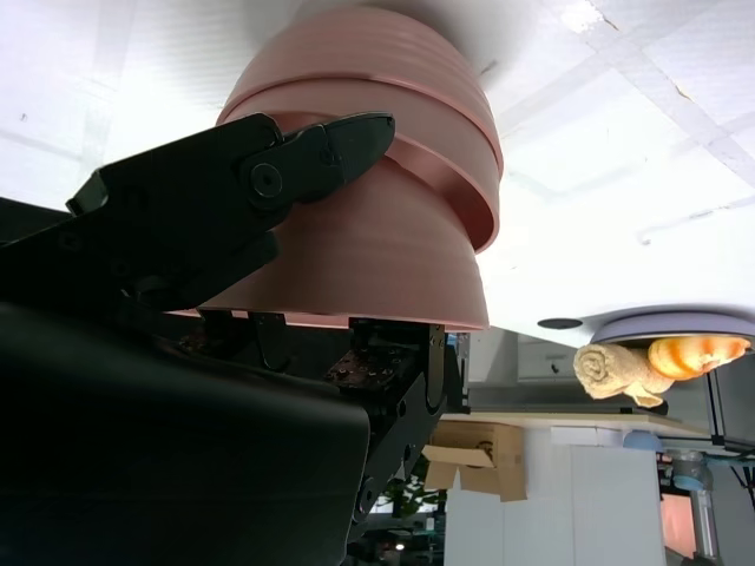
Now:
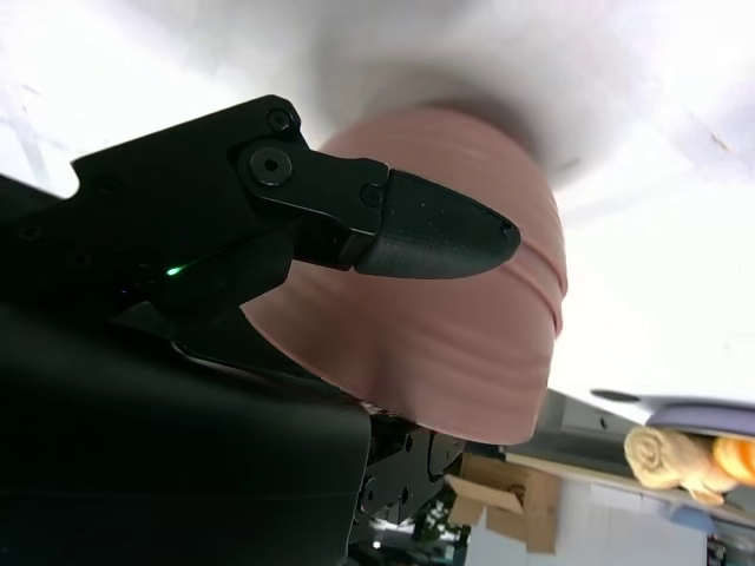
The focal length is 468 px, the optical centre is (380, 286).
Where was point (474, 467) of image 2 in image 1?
[443, 432]
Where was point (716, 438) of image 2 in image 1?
[650, 344]
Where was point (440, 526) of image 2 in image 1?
[418, 498]
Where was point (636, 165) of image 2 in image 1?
[546, 60]
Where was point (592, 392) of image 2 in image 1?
[540, 323]
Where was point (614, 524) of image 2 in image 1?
[575, 460]
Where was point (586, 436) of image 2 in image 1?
[541, 384]
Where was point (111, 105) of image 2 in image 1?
[26, 60]
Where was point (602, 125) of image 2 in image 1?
[511, 20]
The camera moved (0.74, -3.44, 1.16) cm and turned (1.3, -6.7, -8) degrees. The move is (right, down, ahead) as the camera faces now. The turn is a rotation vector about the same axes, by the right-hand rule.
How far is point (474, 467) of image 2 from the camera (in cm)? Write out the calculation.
In image 1: (443, 432)
Lens distortion: small
Without the rotation = (443, 432) rotated by (-1.3, 6.7, 8) degrees = (478, 458)
Parallax in y = 458 - 467 = -9 px, too small to triangulate
Depth by eye ≈ 193.3 cm
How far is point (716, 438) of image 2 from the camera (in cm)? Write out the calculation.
In image 1: (650, 344)
Lens distortion: small
Without the rotation = (650, 344) rotated by (-1.3, 6.7, 8) degrees = (717, 404)
Parallax in y = 404 - 438 = -34 px
Pixels from centre = 404 - 286 = 118 px
Depth = (focal length × move down - pixels from centre × move ahead) / parallax = (468 × (-3.44) - 118 × 1.16) / (-34) = (-1609.92 - 136.88) / (-34) = -1746.8 / (-34) = 51.4 cm
